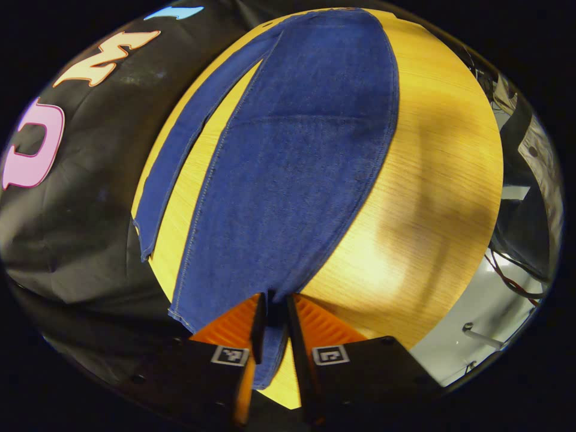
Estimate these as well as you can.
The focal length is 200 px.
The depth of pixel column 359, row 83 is 124 millimetres.
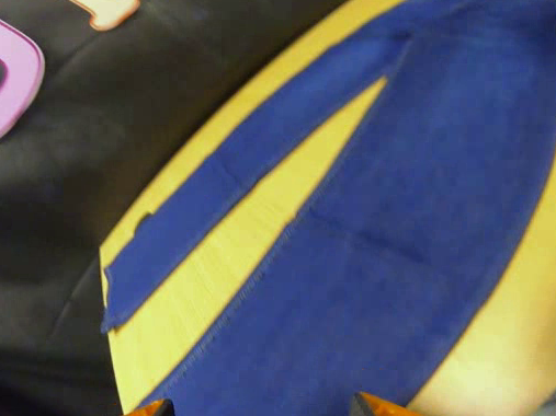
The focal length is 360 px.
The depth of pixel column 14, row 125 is 543 millimetres.
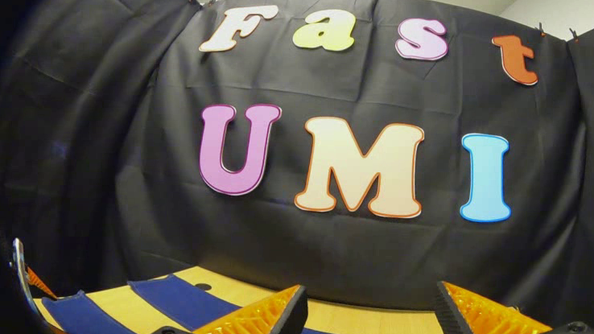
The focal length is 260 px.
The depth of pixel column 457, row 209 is 584 millimetres.
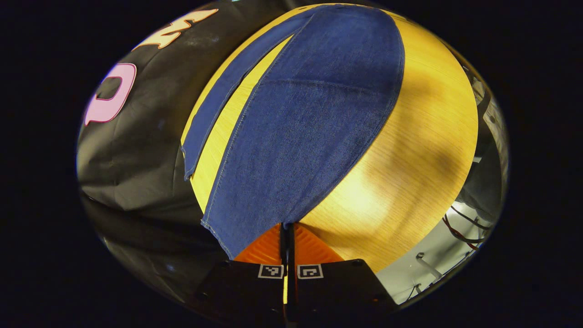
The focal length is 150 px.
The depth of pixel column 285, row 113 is 160 millimetres.
